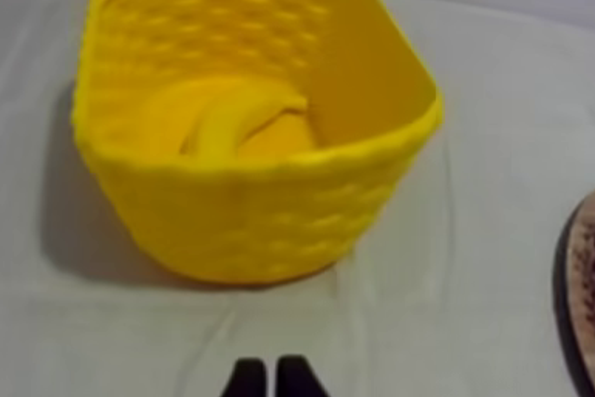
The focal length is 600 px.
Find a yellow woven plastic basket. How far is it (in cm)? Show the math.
Location: (254, 207)
Endpoints: (74, 130), (436, 130)
Span in pixels = 436 - 74 = 362 px
Actual span ≈ 17.9 cm
Distance from the camera = focal length * actual span / span in pixels = 600 * 17.9 / 362 = 29.7 cm
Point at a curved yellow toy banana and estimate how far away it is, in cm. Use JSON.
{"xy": [235, 111], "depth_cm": 44.8}
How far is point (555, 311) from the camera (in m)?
0.361
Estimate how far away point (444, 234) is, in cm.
39.9
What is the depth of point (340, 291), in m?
0.367
